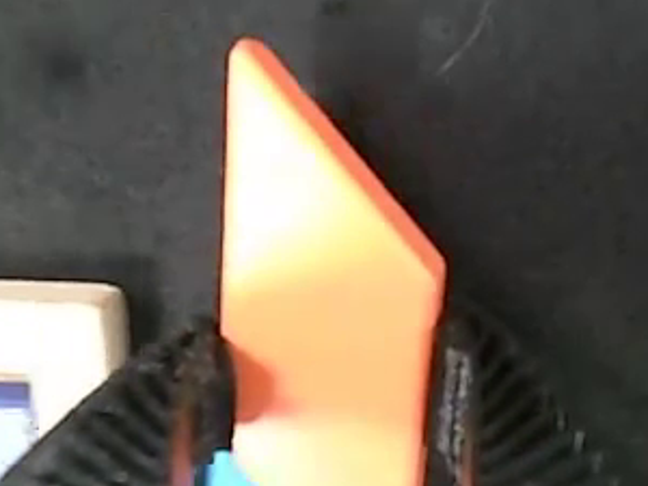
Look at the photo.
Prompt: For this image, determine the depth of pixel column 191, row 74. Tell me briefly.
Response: Pixel column 191, row 74 sits about 132 millimeters away.

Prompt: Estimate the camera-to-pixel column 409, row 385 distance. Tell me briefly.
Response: Maybe 120 millimeters.

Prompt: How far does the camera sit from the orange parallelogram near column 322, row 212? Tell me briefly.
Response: It's roughly 115 millimeters from the lens.

